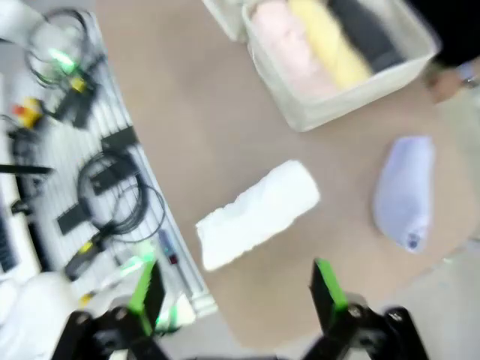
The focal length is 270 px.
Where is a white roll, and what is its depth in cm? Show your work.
Position in the image: (264, 210)
Edges: (202, 252), (311, 176)
Span in the image = √((311 - 202)² + (252 - 176)²) = 133 px
Real span ≈ 20.8 cm
Distance = focal length · real span / span in the image = 270 · 20.8 / 133 = 42.2 cm
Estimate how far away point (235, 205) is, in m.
0.445
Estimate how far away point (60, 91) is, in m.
0.705
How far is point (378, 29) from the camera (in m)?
0.403
